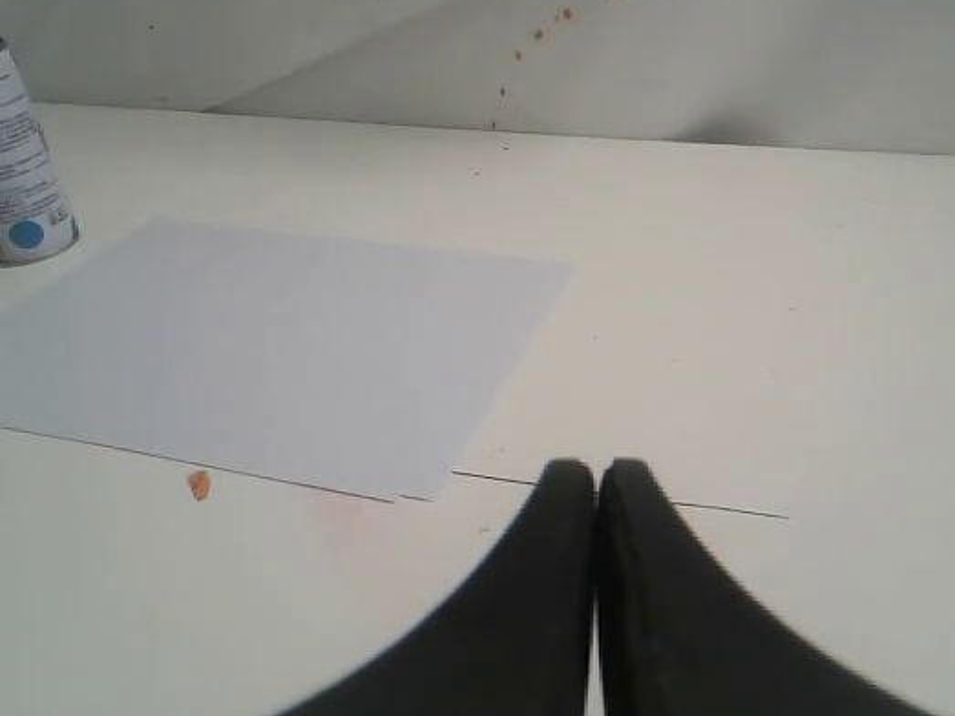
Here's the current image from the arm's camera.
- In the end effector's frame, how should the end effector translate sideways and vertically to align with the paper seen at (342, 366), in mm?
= 123 left, 113 down
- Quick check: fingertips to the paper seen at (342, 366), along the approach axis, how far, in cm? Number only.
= 33.4
